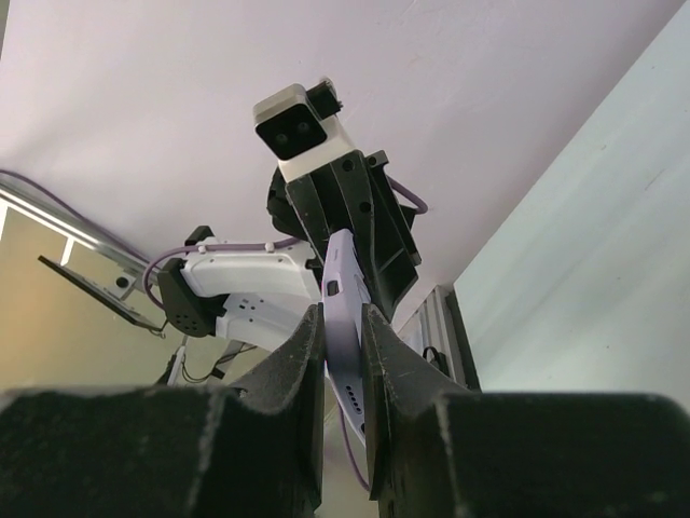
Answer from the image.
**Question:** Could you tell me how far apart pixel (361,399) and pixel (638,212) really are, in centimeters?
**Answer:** 44.8 centimeters.

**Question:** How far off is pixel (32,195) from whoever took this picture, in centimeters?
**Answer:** 87.8 centimeters.

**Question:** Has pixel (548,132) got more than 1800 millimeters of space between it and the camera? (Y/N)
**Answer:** N.

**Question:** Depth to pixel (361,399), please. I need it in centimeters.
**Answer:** 14.2 centimeters.

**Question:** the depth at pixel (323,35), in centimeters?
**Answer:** 69.0 centimeters.

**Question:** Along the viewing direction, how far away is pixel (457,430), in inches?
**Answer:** 1.3 inches.

